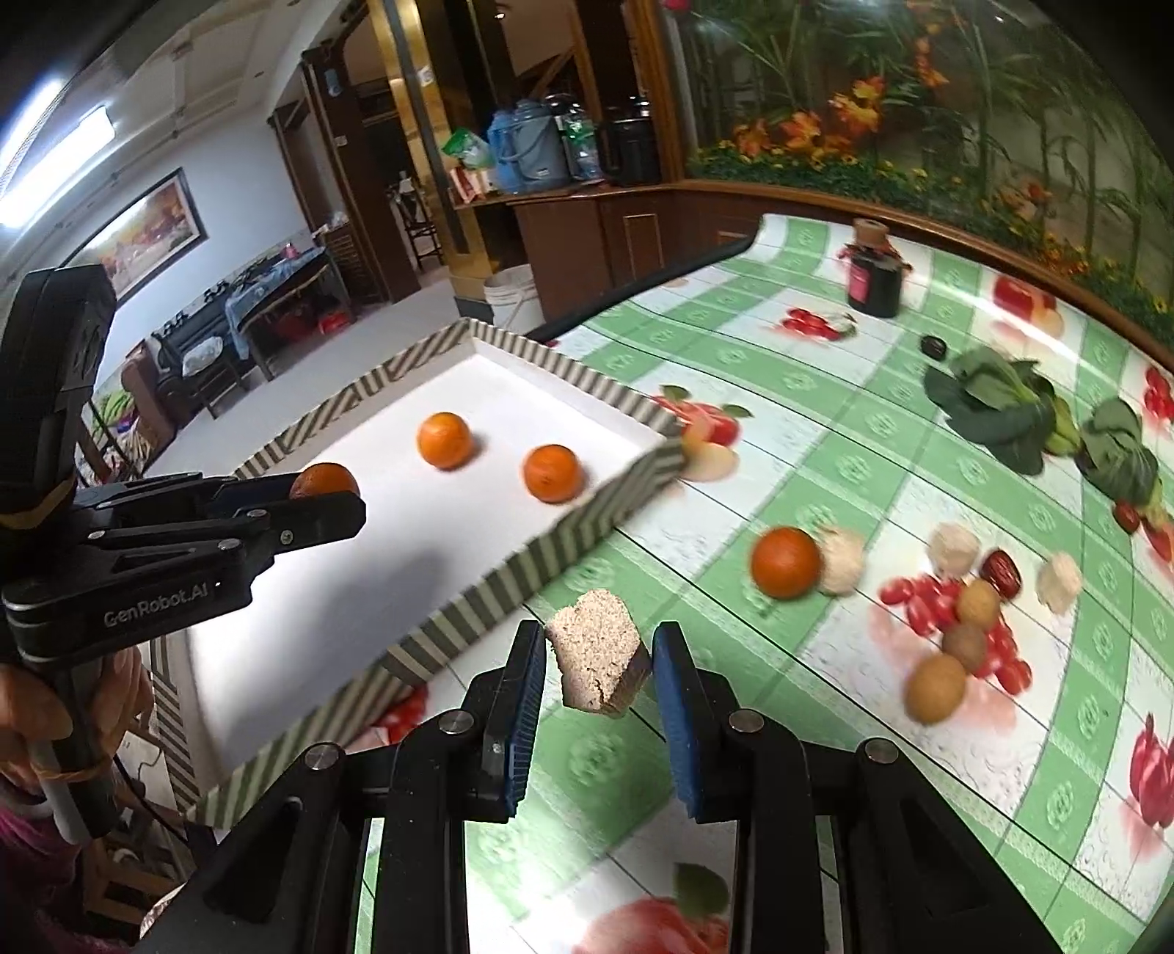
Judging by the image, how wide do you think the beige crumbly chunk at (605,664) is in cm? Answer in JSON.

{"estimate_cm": 2.2}

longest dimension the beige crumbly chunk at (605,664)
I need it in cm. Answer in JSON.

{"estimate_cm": 3.4}

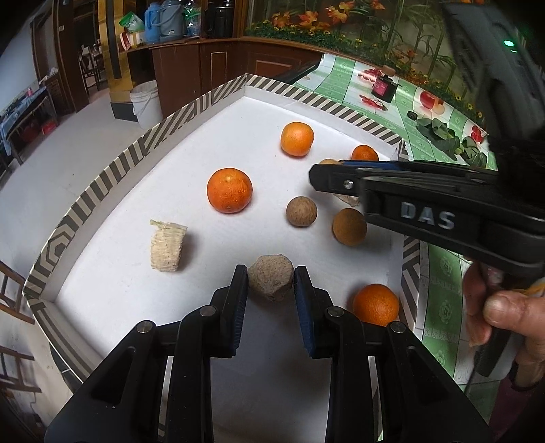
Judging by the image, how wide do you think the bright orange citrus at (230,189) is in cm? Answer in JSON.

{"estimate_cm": 3.1}

